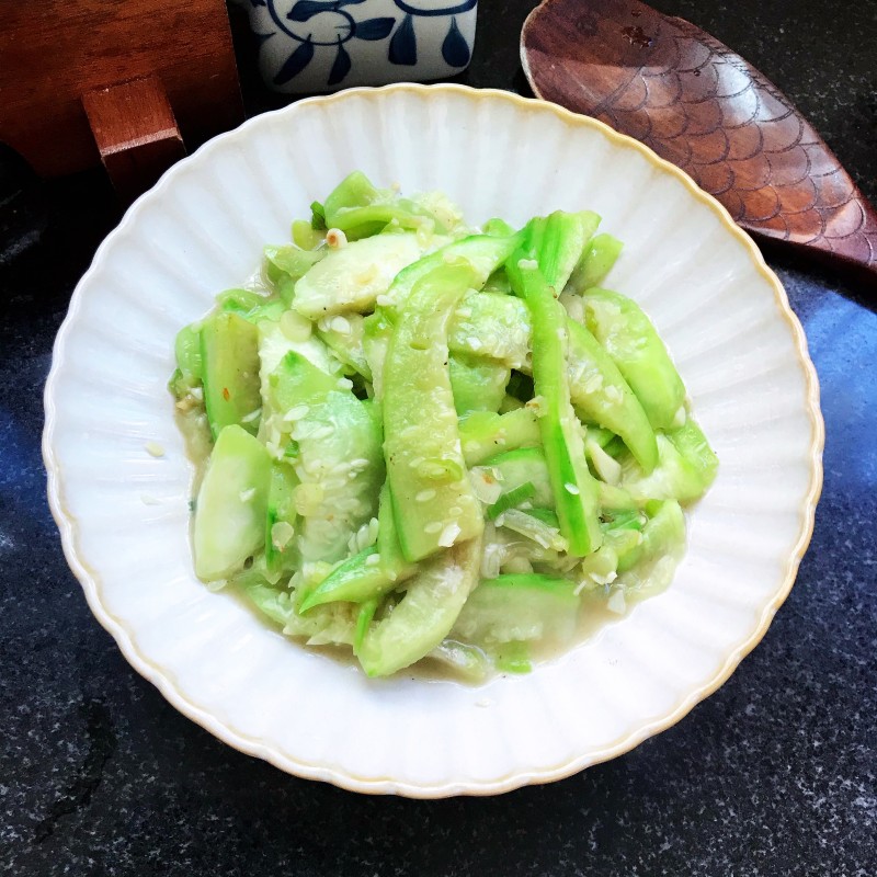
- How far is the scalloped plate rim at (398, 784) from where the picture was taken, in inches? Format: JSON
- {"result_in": 12.1}
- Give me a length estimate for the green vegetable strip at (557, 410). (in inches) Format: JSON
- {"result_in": 3.2}
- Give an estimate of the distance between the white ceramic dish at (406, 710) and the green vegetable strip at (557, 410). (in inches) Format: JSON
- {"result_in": 3.5}
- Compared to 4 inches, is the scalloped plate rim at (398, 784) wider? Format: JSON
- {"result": true}
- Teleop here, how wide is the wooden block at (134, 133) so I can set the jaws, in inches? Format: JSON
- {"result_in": 1.0}
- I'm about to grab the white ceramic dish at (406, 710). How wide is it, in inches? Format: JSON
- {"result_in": 8.6}
